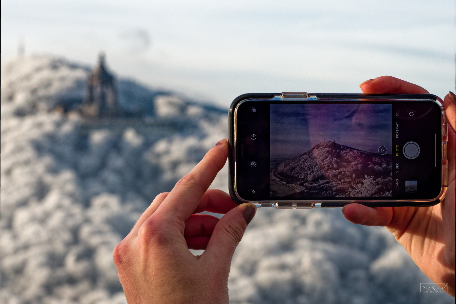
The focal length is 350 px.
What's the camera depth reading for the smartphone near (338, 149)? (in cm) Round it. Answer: roughly 24 centimeters
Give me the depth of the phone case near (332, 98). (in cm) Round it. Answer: roughly 24 centimeters
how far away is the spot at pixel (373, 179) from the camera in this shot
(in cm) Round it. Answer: roughly 24 centimeters
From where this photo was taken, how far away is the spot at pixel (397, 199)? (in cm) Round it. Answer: roughly 24 centimeters
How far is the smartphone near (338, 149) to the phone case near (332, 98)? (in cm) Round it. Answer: roughly 4 centimeters
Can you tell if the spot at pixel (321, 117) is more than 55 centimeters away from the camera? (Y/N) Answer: N
